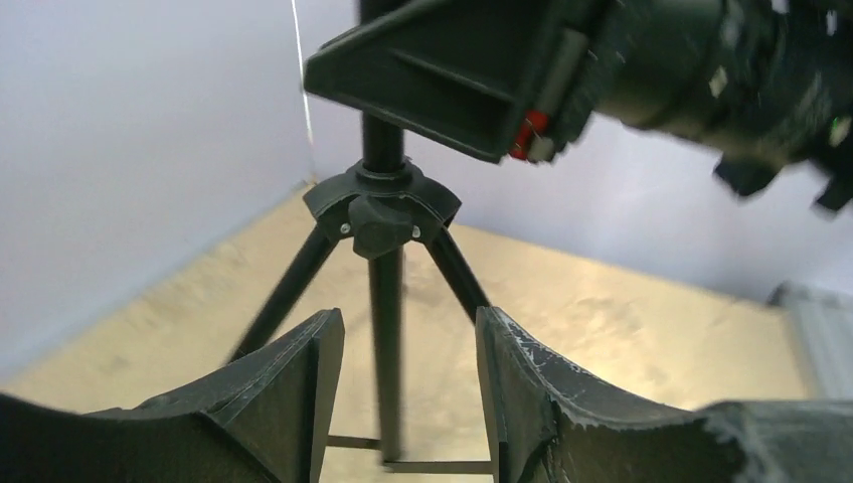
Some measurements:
**Please estimate how far the leg hub located at (380, 211) lies ahead of the gripper tips along its pointing axis.**
52mm.

**Please say if the leg hub located at (380, 211) is on the left or right of the tool.**
Left.

